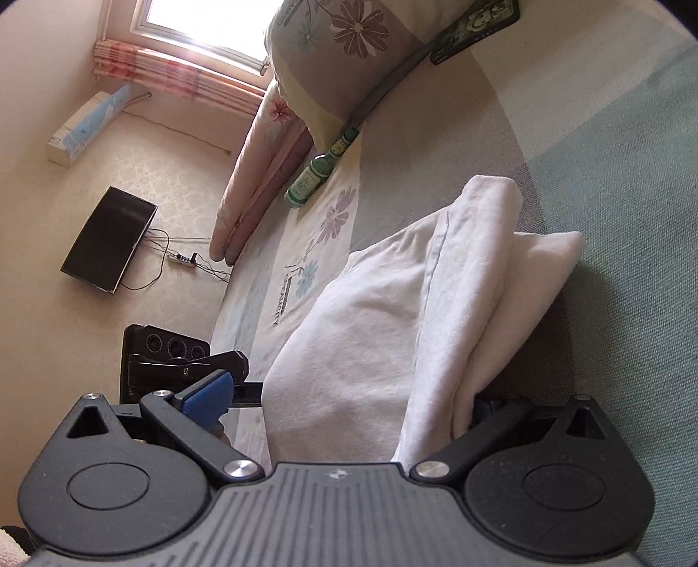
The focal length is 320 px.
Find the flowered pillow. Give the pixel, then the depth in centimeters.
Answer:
[331, 52], 43.8 centimeters

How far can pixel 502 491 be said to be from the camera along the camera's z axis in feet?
0.152

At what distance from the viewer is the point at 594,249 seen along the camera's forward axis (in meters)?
0.126

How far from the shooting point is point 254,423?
483 millimetres

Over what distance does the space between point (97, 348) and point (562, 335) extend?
7.138ft

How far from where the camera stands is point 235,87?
7.029 ft

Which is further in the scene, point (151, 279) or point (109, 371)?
point (151, 279)

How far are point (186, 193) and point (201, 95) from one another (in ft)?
3.138

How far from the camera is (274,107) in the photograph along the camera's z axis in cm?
78.4

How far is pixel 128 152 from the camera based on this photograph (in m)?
2.095

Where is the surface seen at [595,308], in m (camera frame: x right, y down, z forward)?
(0.122, 0.004, 0.118)

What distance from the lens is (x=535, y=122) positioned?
0.180 m

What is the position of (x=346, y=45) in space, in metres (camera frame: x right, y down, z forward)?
(0.013, -0.417, 0.416)

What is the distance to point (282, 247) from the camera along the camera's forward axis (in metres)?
0.740

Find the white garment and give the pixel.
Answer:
(392,314)

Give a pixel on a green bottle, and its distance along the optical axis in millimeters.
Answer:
[316,172], 630 millimeters

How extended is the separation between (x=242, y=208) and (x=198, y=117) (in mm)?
1946

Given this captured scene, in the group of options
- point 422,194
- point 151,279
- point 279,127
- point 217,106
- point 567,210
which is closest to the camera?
point 567,210

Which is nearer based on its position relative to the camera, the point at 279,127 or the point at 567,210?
the point at 567,210

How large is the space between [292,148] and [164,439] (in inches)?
39.89
